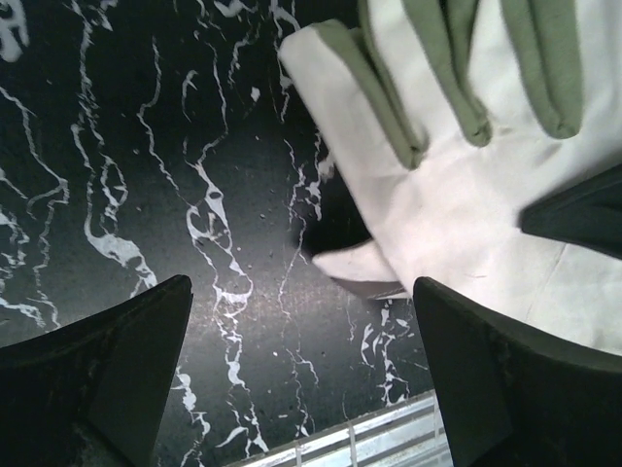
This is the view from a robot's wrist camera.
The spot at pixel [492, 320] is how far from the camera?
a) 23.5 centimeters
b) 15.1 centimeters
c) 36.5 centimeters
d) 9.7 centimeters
d) 9.7 centimeters
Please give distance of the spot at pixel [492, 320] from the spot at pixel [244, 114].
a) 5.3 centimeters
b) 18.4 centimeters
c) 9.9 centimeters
b) 18.4 centimeters
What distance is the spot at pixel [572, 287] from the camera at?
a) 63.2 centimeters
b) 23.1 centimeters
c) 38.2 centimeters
b) 23.1 centimeters
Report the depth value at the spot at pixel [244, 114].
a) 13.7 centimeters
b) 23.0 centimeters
b) 23.0 centimeters
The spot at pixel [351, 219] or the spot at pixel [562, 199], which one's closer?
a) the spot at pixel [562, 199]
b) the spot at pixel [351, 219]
a) the spot at pixel [562, 199]
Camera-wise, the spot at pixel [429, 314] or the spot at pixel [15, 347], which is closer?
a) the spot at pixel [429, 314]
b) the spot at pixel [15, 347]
b) the spot at pixel [15, 347]
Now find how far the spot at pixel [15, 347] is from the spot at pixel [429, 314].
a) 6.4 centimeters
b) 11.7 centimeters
b) 11.7 centimeters
